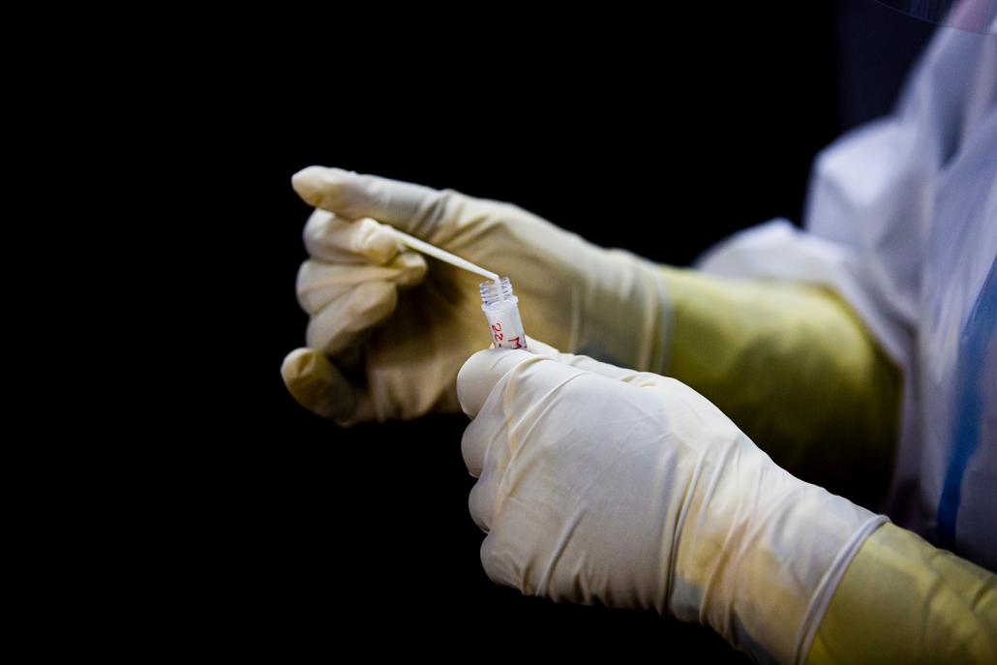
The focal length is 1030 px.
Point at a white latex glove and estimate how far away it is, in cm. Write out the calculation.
Position in the image: (437, 304)
Edges: (299, 298), (664, 292)
Span in pixels = sqrt((664 - 299)^2 + (298 - 292)^2) = 365 px
True span ≈ 18.0 cm
Depth = focal length * true span / span in pixels = 1030 * 18.0 / 365 = 50.8 cm
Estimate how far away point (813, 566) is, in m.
0.385
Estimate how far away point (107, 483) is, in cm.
55.0
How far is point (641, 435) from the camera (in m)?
0.410
